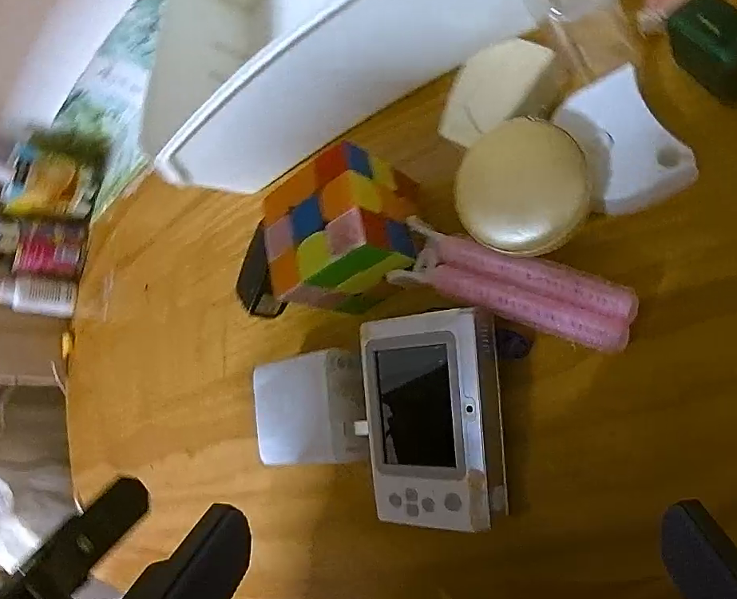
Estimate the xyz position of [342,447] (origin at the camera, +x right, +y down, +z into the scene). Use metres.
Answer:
(-0.013, 0.068, 0.222)

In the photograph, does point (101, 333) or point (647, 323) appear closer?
point (647, 323)

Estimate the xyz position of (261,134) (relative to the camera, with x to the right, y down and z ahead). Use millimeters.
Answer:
(-66, -99, 281)

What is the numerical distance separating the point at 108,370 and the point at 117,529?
39.9cm

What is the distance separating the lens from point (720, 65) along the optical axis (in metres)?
0.141

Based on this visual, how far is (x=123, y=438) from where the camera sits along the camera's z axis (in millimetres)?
440

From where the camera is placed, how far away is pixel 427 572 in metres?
0.217

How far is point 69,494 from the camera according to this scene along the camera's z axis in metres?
0.615

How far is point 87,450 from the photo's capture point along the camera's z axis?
1.653ft

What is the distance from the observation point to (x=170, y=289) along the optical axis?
1.354 ft

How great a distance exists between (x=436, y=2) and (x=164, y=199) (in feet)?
1.112

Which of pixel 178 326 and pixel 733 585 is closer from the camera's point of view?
pixel 733 585

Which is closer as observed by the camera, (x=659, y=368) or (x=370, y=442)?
(x=659, y=368)

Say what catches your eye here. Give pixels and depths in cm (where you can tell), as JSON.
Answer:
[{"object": "clear plastic cup", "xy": [578, 8]}, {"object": "pink ribbed tube", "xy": [530, 299], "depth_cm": 19.1}, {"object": "handheld game console", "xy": [434, 419], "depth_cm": 19.8}, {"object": "white curved holder", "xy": [634, 144], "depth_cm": 17.3}, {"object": "dark green case", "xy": [718, 44], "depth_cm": 13.8}, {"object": "round cream compact", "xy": [522, 188], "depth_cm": 18.7}]

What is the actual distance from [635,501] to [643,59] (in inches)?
8.00

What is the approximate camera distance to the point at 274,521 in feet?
0.956

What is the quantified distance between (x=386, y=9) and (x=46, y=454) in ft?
2.375

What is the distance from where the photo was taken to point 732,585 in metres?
0.058
